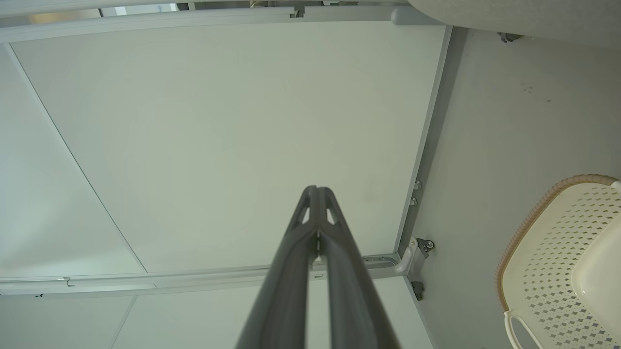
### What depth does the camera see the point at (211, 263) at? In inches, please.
42.2 in

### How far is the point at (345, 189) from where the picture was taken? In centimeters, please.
90.6 cm

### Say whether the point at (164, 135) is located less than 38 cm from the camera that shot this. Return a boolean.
false

